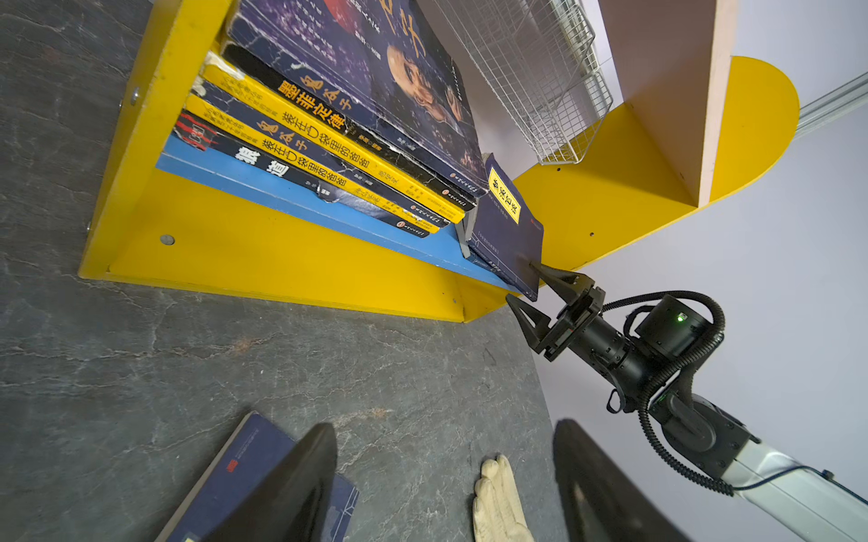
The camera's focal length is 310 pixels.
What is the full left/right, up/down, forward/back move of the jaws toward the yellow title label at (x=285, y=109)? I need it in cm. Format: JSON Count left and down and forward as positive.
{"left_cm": 8.2, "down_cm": -8.5, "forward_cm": 12.5}
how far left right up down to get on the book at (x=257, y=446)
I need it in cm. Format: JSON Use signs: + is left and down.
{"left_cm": 14.0, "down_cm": 13.5}
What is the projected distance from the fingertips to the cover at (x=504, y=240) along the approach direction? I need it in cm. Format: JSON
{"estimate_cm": 33.6}
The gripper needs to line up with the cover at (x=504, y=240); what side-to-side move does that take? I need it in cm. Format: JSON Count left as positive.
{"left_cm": -9.6}
